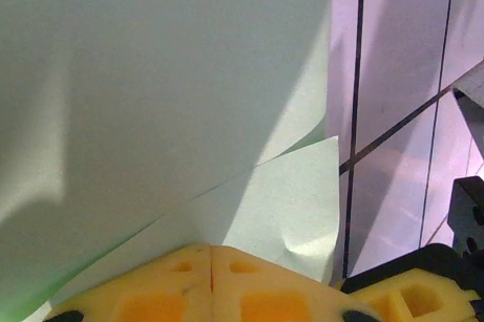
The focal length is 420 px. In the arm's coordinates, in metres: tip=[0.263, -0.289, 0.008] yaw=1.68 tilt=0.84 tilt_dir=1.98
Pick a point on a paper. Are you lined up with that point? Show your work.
Paper: at (98, 35)
Where the gripper would land if it went straight down: (198, 262)
Offset right in the picture ≈ -0.023 m
Offset up in the picture ≈ 0.053 m
Picture right, in the arm's axes = (cos(yaw), sin(yaw)) = (cos(1.68), sin(1.68)) = (-0.109, 0.994)
Picture up, in the arm's axes = (-sin(yaw), cos(yaw)) = (-0.994, -0.109)
Move = offset right × picture right + offset up × picture up = -0.023 × (-0.109, 0.994) + 0.053 × (-0.994, -0.109) = (-0.050, -0.029) m
New position = tip + move = (0.263, -0.289) + (-0.050, -0.029) = (0.213, -0.318) m
Distance to move = √((-0.050)² + (-0.029)²) = 0.058 m
Lined up (within 0.02 m)? 0.058 ≥ 0.02, so no
